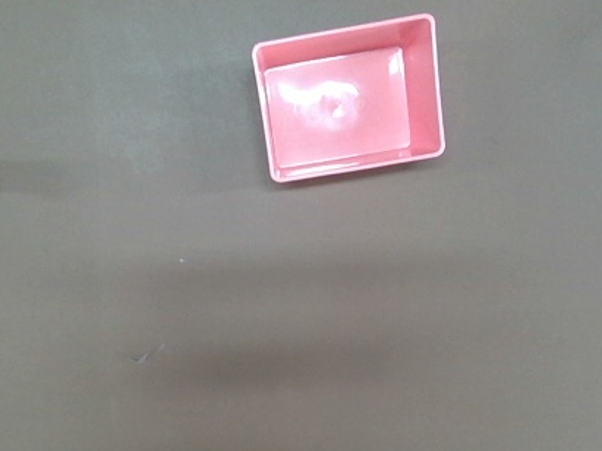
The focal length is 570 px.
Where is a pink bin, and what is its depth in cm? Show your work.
Pixel: (349, 95)
Endpoints: (263, 112), (438, 84)
Span in pixels = √((438 − 263)² + (112 − 84)²) = 177 px
Physical span ≈ 15.3 cm
Depth = focal length × physical span ÷ span in pixels = 570 × 15.3 ÷ 177 = 49.3 cm
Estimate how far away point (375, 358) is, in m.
0.58
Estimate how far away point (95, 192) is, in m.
0.54
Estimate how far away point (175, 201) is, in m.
0.54
